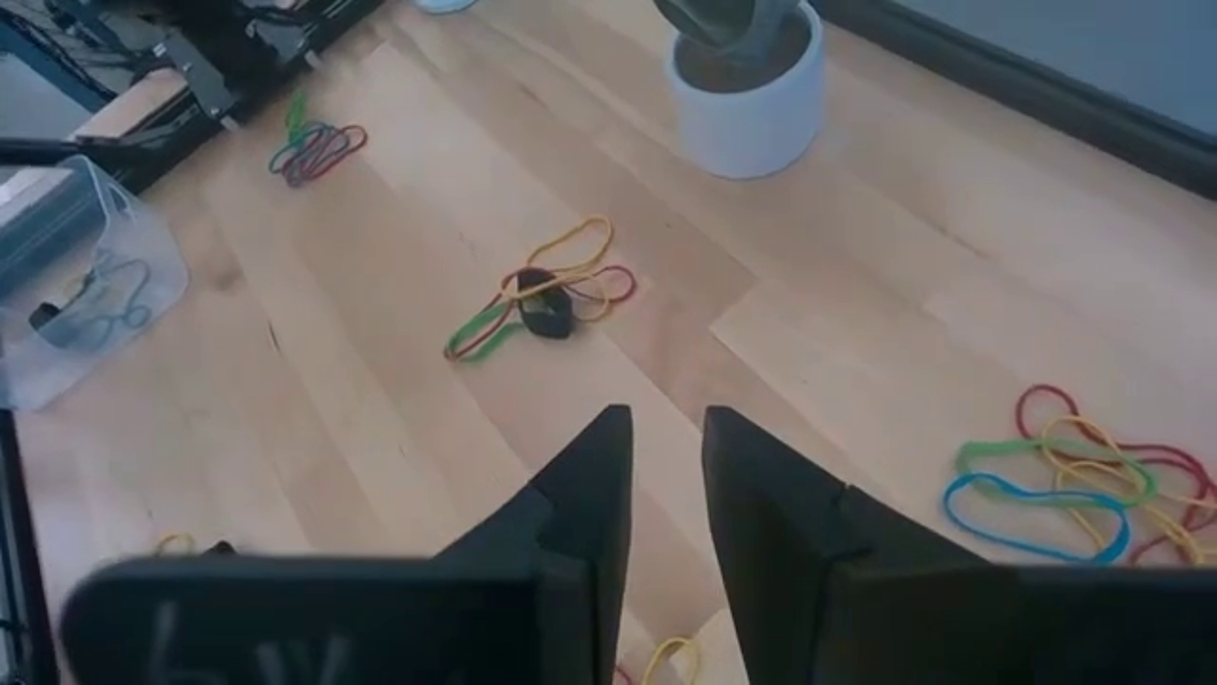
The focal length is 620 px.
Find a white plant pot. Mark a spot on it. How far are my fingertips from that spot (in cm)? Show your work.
Where the fingertips would meet: at (664, 443), depth ≈ 10.9 cm
White plant pot: at (750, 130), depth ≈ 38.6 cm
Ahead = object depth - fingertip depth = 38.6 - 10.9 = 27.7 cm
Right of the fingertips ≈ 8.1 cm
Down from the fingertips ≈ -14.9 cm
Total distance = √(ahead² + right² + down²) = √(27.7² + 8.1² + (-14.9)²) = 32.5 cm
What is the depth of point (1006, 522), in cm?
29.6
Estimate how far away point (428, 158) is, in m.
0.53
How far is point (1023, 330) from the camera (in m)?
0.33
